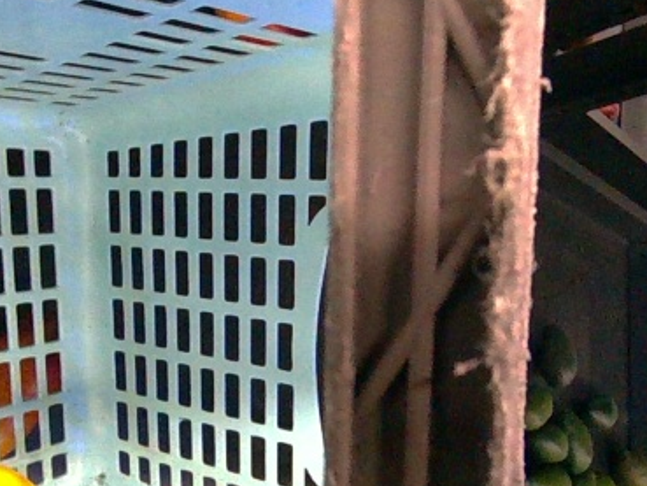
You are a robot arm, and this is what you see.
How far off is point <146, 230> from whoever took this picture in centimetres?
35.0 centimeters
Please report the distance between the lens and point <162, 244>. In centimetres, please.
34.4 centimeters
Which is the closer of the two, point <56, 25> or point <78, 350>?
point <56, 25>
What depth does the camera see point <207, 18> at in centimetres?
23.8 centimeters
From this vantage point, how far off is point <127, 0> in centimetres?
22.0 centimeters
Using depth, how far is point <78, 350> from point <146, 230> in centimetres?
7.8 centimeters
